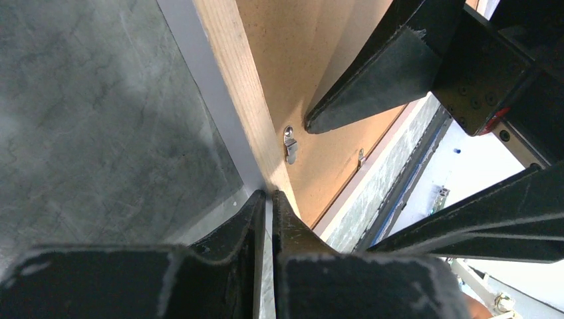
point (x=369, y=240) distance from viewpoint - 40.4 cm
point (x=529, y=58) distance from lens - 11.1 cm
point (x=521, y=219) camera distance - 8.2 cm
